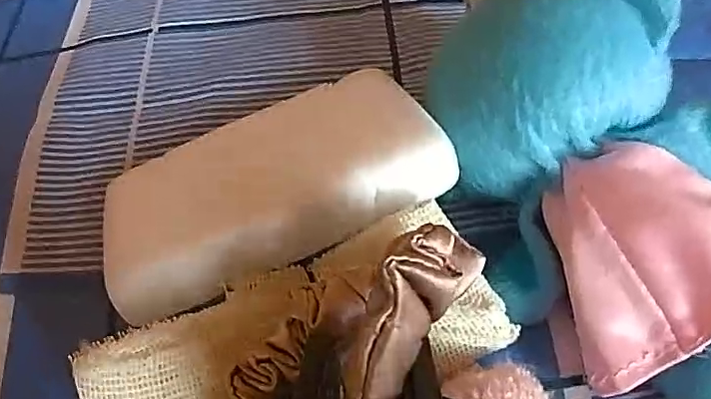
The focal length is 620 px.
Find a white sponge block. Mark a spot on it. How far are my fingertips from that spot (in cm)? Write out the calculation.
Where the fingertips would meet: at (370, 357), depth ≈ 12.9 cm
White sponge block: at (292, 179), depth ≈ 15.6 cm
Forward = object depth - fingertip depth = 15.6 - 12.9 = 2.7 cm
Right of the fingertips ≈ -2.0 cm
Down from the fingertips ≈ -3.9 cm
Total distance = √(forward² + right² + down²) = √(2.7² + (-2.0)² + (-3.9)²) = 5.1 cm
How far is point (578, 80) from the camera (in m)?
0.14
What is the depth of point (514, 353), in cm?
16.1
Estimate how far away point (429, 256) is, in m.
0.12
